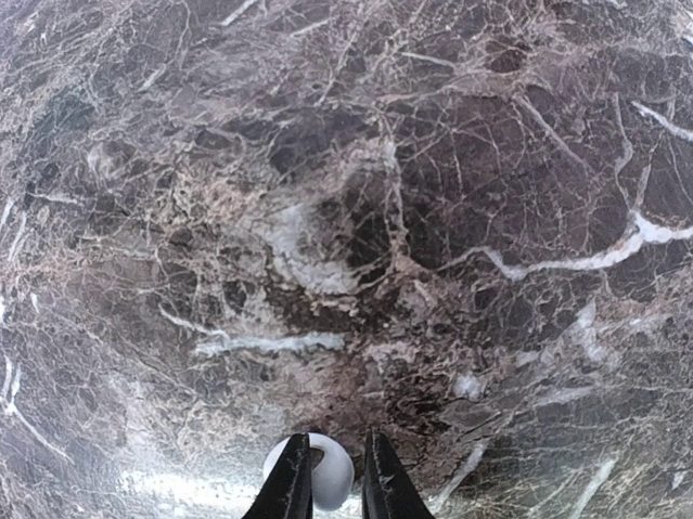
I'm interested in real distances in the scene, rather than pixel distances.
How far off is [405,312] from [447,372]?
22mm

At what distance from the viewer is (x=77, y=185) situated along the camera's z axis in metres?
0.117

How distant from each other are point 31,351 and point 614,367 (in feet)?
0.731

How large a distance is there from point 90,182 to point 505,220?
14.6cm

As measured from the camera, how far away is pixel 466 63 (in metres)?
0.106

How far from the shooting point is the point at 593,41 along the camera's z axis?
102mm

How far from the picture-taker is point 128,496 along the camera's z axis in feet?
0.356

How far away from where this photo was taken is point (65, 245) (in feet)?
0.381

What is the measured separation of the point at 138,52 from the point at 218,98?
0.050 m

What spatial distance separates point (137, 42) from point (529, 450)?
20.9cm

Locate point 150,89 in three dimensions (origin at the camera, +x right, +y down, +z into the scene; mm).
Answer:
(-73, -64, 116)

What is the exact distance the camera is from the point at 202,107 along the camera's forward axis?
11.3 cm

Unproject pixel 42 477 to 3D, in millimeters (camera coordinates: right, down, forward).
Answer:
(-143, 103, 113)

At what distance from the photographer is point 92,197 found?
0.380 feet

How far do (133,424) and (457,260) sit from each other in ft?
0.404

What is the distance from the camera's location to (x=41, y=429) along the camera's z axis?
11.4 cm

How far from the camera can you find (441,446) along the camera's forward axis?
0.330ft

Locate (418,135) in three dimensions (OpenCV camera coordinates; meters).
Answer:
(0.022, -0.037, 0.106)
